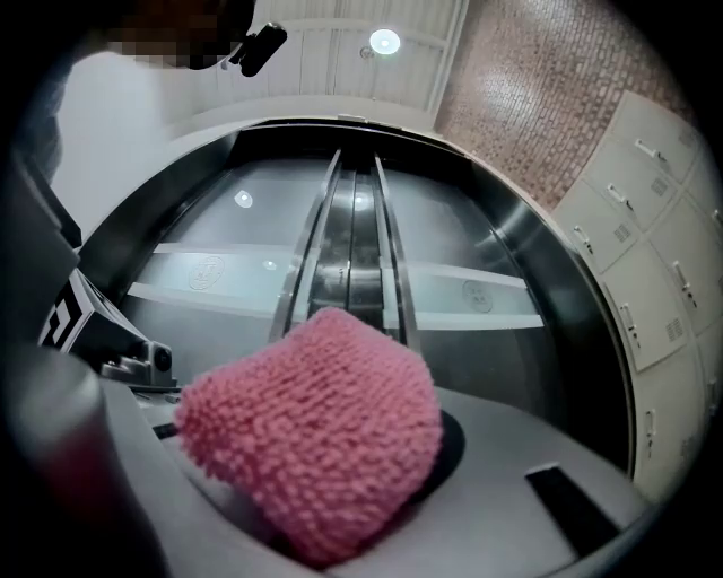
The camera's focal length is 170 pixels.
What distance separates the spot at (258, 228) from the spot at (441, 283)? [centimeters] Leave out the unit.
65.2
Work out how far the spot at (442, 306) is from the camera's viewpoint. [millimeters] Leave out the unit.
465
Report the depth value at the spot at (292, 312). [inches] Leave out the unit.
11.9
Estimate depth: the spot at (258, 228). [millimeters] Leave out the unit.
534
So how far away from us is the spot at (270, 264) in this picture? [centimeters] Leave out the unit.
45.5
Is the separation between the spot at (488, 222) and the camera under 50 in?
Yes.
